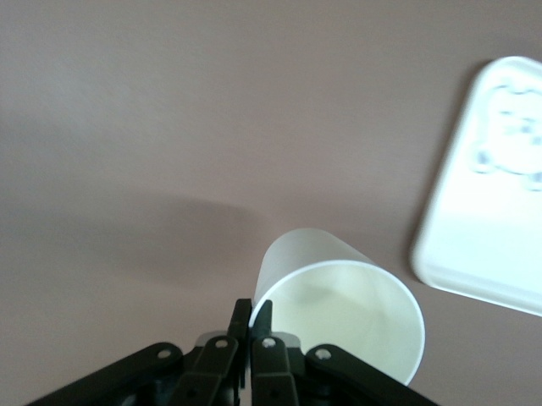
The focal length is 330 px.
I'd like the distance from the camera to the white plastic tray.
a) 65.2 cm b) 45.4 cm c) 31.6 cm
c) 31.6 cm
